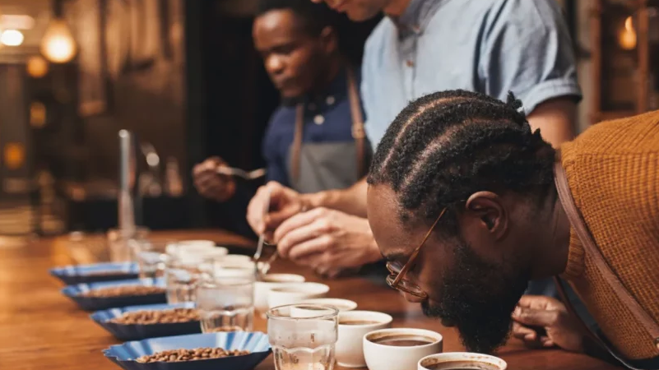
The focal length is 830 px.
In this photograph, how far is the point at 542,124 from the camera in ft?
6.23

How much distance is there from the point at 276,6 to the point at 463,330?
2.26 metres

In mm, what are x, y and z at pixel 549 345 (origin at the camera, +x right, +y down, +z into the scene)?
(403, 294, 1516)

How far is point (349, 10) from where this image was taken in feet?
7.21

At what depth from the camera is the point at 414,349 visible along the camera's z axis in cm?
124

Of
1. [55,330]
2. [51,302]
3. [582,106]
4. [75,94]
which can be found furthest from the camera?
[75,94]

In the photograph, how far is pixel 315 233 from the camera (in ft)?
6.59

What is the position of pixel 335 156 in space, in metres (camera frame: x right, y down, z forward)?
(0.02, -0.12, 3.41)

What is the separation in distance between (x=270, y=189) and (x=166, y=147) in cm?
491

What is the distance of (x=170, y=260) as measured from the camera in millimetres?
2063

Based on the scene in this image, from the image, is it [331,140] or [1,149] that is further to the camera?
[1,149]

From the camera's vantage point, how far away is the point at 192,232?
412 centimetres

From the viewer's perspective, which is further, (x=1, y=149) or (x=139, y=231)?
(x=1, y=149)

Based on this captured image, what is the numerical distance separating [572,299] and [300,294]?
0.55 meters

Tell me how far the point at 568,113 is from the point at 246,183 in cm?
399

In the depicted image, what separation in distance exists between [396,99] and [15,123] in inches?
397

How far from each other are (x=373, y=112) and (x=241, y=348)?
4.21ft

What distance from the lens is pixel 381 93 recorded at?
252 centimetres

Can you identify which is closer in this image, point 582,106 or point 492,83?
point 492,83

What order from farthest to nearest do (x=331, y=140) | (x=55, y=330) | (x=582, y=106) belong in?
1. (x=582, y=106)
2. (x=331, y=140)
3. (x=55, y=330)

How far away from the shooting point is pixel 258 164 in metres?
7.22

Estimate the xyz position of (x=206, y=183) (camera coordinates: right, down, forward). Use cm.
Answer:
(-52, -1, 346)

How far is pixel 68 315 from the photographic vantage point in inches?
79.3
